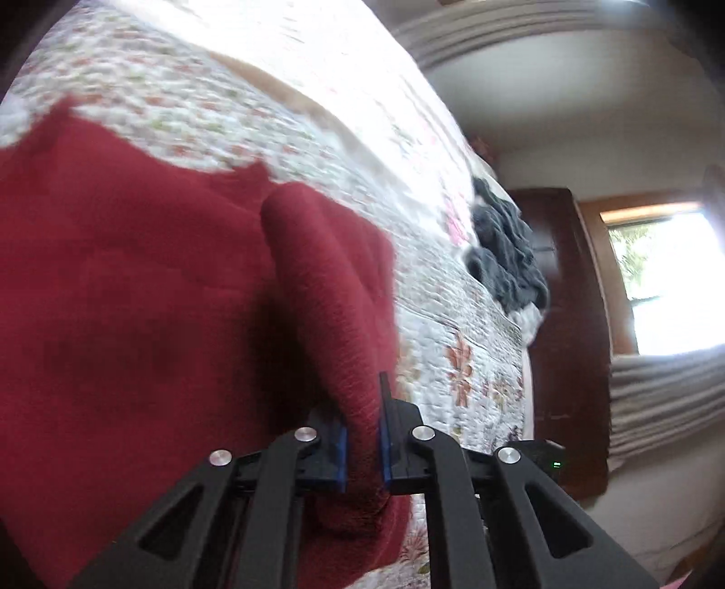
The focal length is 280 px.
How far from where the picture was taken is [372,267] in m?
0.173

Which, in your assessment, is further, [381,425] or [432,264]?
[432,264]

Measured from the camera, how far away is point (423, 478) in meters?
0.061

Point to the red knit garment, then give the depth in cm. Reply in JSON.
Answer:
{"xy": [150, 290], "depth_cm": 10.6}

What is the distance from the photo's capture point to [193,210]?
0.135m

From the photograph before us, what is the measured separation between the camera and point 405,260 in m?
0.434

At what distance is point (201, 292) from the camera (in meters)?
0.131

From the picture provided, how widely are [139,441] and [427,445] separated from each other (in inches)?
4.78

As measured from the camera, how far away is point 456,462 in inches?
2.36

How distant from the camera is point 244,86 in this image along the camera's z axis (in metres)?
0.208

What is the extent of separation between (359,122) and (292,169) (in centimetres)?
23.4

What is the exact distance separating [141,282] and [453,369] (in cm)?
46.8

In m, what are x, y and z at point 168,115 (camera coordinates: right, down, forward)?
(-0.157, -0.156, 0.142)

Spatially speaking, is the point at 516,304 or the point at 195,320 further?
the point at 516,304

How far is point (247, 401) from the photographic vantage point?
0.137 metres

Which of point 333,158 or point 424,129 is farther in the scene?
point 424,129

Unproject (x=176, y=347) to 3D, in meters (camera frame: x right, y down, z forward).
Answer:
(-0.090, 0.019, 0.113)

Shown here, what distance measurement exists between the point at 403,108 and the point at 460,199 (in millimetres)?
325
